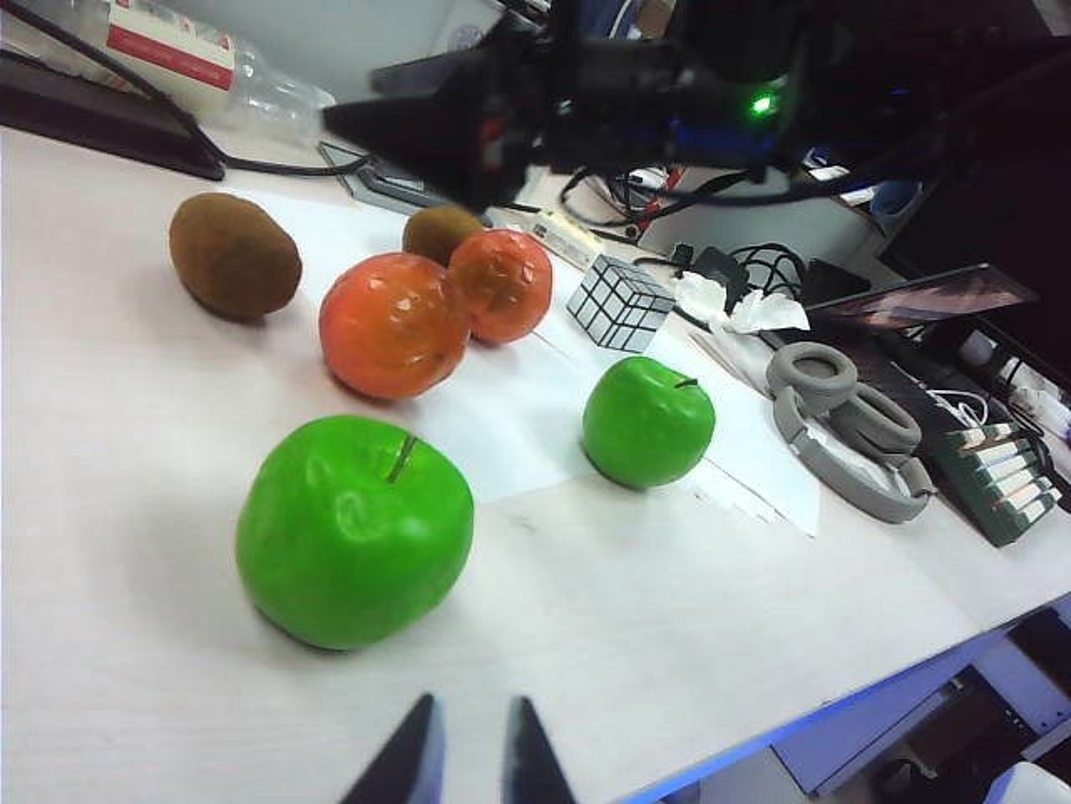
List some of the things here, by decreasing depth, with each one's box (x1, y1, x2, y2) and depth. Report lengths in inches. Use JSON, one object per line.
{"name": "white crumpled tissue", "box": [674, 273, 810, 333], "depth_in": 35.0}
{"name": "gray headphones", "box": [766, 342, 935, 523], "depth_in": 29.5}
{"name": "white cube", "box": [567, 255, 674, 353], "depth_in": 25.0}
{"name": "clear plastic bottle", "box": [3, 0, 335, 142], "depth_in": 21.6}
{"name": "brown kiwi", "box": [403, 204, 482, 266], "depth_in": 21.2}
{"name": "orange fruit", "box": [448, 229, 552, 343], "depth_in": 19.2}
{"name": "green apple", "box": [582, 355, 716, 487], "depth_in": 17.6}
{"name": "orange fruit", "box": [320, 253, 470, 399], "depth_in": 15.0}
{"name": "brown kiwi", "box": [169, 193, 301, 318], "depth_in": 14.9}
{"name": "green apple", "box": [236, 415, 474, 650], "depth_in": 9.5}

